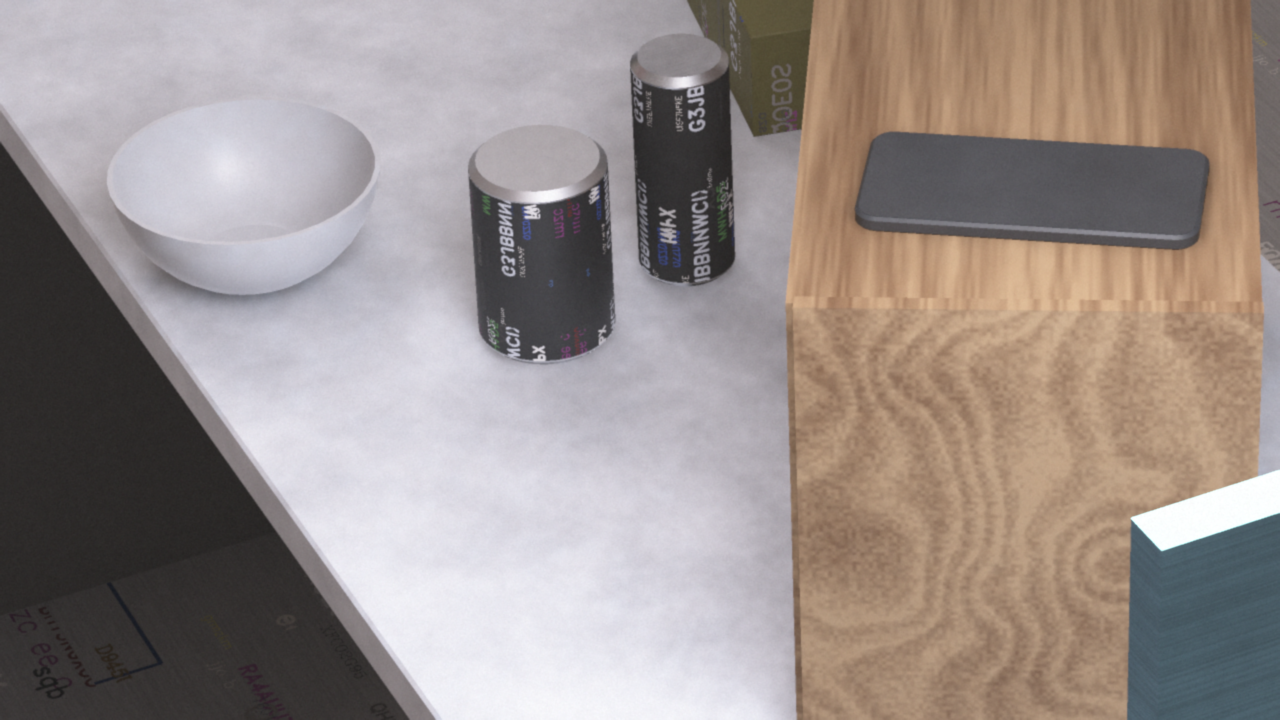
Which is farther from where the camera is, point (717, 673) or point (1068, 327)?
point (717, 673)

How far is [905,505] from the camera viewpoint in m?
2.424

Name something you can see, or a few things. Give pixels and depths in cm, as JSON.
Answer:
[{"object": "phone", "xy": [1033, 190], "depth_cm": 242.4}, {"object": "can", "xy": [542, 244], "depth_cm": 274.3}]

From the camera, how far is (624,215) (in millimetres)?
2908

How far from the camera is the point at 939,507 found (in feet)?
7.951

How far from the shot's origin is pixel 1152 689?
5.667 feet

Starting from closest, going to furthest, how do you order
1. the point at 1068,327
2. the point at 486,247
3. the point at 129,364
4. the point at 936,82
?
the point at 1068,327 → the point at 936,82 → the point at 486,247 → the point at 129,364

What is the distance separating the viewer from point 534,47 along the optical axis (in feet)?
10.040

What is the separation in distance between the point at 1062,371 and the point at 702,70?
46.0 cm

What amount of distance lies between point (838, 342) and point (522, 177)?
40.6 cm

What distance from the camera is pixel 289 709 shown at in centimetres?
367.7

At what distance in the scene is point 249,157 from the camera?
2.919 m

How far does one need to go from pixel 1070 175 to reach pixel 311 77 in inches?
28.68

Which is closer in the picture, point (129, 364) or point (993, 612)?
point (993, 612)

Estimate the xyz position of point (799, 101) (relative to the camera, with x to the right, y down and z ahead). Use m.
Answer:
(0.091, -0.147, 2.963)

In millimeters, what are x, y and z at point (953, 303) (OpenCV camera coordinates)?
(142, -26, 2363)

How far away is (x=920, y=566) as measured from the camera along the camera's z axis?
2.444 meters

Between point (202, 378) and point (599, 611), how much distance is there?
0.304 metres
